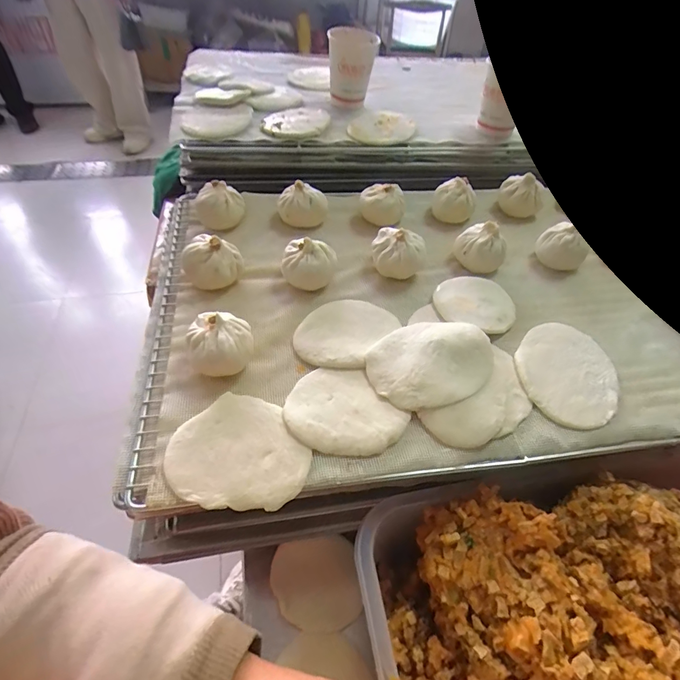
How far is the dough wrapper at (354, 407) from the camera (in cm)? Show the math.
Endpoints: (282, 414), (410, 414)
True span ≈ 10.5 cm
Apparent span = 410 - 282 = 128 px
Focal length ≈ 410 px
Distance from the camera = focal length · true span / apparent span = 410 · 10.5 / 128 = 33.6 cm
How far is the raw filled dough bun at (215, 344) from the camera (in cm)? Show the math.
Endpoints: (186, 343), (253, 343)
True span ≈ 5.8 cm
Apparent span = 253 - 186 = 67 px
Distance from the camera = focal length · true span / apparent span = 410 · 5.8 / 67 = 35.5 cm
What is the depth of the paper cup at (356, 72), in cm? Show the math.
Endpoints: (353, 27), (353, 107)
True span ≈ 12.2 cm
Apparent span = 107 - 27 = 80 px
Distance from the camera = focal length · true span / apparent span = 410 · 12.2 / 80 = 62.5 cm
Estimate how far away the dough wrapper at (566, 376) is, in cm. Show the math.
Endpoints: (566, 324), (566, 427)
True span ≈ 9.6 cm
Apparent span = 427 - 324 = 103 px
Distance from the camera = focal length · true span / apparent span = 410 · 9.6 / 103 = 38.2 cm
